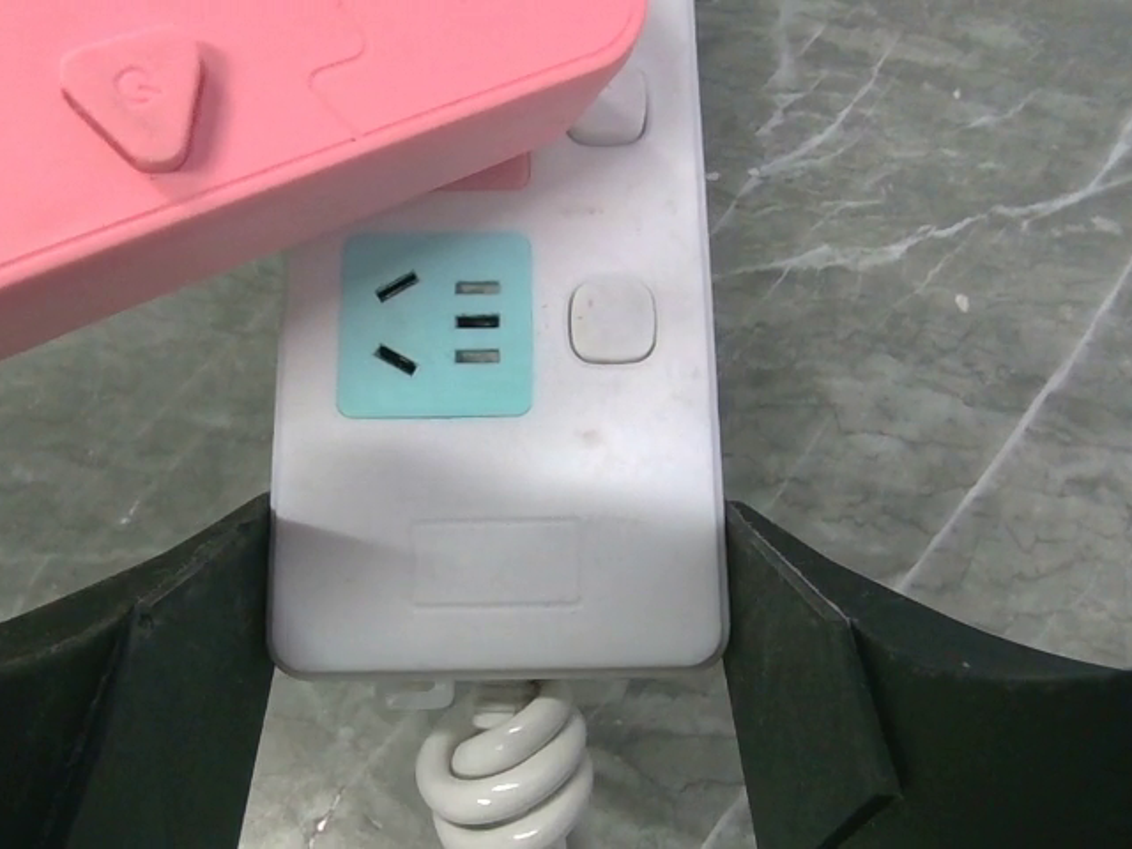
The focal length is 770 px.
True or false: from the camera, it is false that the pink power strip at <50, 154> is left of the white power strip at <497, 496>?
(1) true
(2) false
Answer: 2
If the lens is focused on the white power strip at <497, 496>, should I tell the photographer to turn the focus nearer or farther to sharpen the pink power strip at <50, 154>?
(1) farther
(2) nearer
Answer: 2
Moving at the same steady speed straight from the camera, which could the gripper reach first, the socket at <435, 301> or the pink power strip at <50, 154>?
(1) the socket
(2) the pink power strip
Answer: 2
If the pink power strip at <50, 154> tows the white power strip at <497, 496> behind it, which way is the pair heading in the image, left or right?
(1) right
(2) left
Answer: 2
